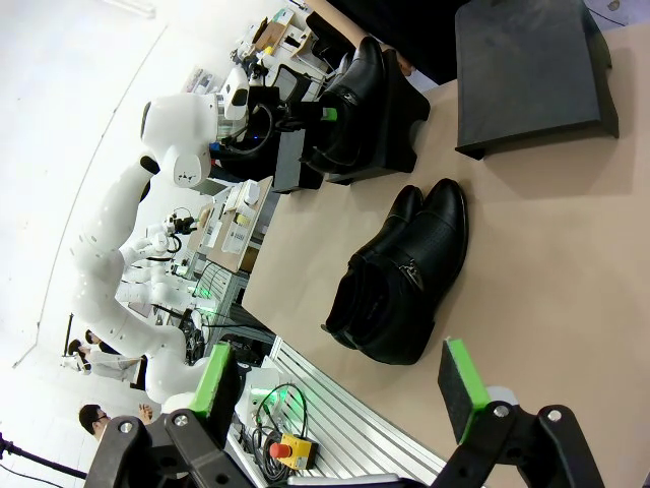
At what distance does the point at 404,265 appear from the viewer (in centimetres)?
44.9

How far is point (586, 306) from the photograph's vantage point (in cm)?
29.7

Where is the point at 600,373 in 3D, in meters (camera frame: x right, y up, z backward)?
(0.253, -0.112, -0.258)

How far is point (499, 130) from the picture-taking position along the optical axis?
399 millimetres

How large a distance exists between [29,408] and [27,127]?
3.60 m

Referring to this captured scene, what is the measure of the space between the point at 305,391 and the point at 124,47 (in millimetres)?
5602

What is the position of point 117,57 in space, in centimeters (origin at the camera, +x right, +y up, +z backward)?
(-306.3, 285.0, -424.3)

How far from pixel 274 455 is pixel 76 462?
3597 mm

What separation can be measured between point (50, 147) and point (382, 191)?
5146 mm

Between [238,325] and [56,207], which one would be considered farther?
[56,207]

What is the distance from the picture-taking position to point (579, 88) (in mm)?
296

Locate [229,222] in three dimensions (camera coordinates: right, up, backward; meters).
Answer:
(-0.662, 0.203, -2.446)

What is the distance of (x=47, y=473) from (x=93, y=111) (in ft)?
14.87

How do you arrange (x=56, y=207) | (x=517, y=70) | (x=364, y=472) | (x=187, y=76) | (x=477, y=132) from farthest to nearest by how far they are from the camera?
(x=187, y=76), (x=56, y=207), (x=364, y=472), (x=477, y=132), (x=517, y=70)

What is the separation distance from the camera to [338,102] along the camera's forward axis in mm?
623

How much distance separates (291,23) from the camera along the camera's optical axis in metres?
4.54

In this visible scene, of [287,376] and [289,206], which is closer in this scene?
[287,376]

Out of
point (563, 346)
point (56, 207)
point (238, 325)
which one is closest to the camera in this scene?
point (563, 346)

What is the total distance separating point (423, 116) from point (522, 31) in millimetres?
305

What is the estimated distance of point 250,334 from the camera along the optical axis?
7.184 ft

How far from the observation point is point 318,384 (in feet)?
2.99

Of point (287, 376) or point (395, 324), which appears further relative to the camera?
point (287, 376)

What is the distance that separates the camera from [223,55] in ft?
17.14
